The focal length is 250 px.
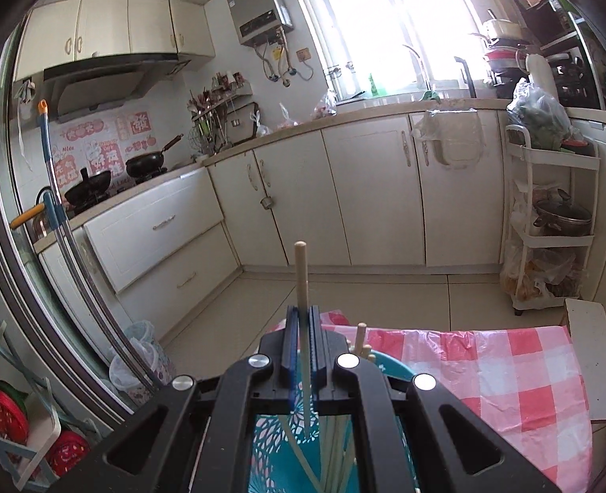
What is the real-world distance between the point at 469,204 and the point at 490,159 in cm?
20.5

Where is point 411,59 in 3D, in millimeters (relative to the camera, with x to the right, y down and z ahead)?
(640, -1114, 1024)

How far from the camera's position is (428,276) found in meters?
1.044

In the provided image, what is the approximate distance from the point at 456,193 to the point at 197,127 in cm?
176.5

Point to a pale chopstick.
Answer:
[301,273]

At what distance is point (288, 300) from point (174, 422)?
1.177 metres

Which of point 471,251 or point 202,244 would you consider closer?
point 471,251

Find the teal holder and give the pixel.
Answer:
[275, 464]

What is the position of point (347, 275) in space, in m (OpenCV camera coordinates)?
(0.231, 0.149, 1.242)

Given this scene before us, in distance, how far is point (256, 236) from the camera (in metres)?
1.371

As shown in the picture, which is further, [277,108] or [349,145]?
[277,108]

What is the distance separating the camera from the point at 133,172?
114.3cm

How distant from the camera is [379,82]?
1.188 metres

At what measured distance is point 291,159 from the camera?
105.8 cm

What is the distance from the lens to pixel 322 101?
1.161m

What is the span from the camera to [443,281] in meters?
0.979

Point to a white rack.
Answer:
(556, 241)

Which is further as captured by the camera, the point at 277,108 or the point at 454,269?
the point at 277,108

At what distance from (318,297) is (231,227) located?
0.668 metres

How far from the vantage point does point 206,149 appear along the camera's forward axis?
1661 mm
